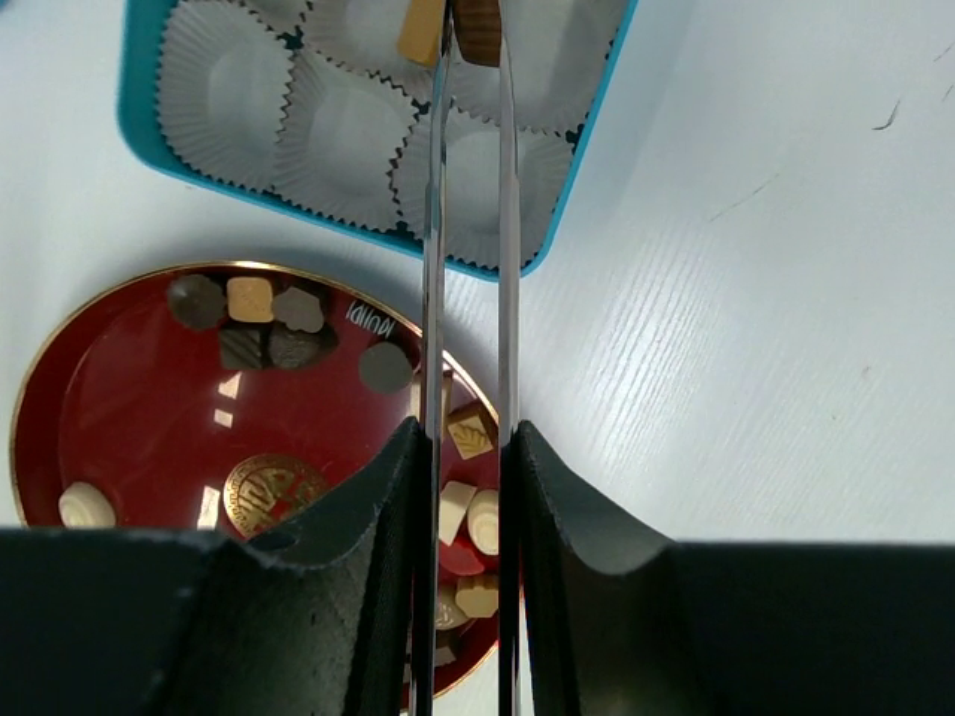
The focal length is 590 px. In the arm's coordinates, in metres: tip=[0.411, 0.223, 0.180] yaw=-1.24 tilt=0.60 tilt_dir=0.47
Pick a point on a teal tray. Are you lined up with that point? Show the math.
Teal tray: at (138, 41)
Going straight down, the gripper lands at: (503, 307)
Error right in the picture: about -0.145 m
Error up in the picture: about 0.115 m
Picture right, in the arm's axes = (cos(yaw), sin(yaw)) = (cos(-1.24), sin(-1.24)) = (0.325, -0.946)
Picture up, in the arm's axes = (-sin(yaw), cos(yaw)) = (0.946, 0.325)
Move = error right * picture right + error up * picture up = -0.145 * (0.325, -0.946) + 0.115 * (0.946, 0.325) = (0.062, 0.175) m
Goal = tip + move = (0.411, 0.223) + (0.062, 0.175) = (0.473, 0.398) m
Distance to move = sqrt(0.062^2 + 0.175^2) = 0.186 m
Lined up (within 0.02 m)? 0.186 >= 0.02, so no
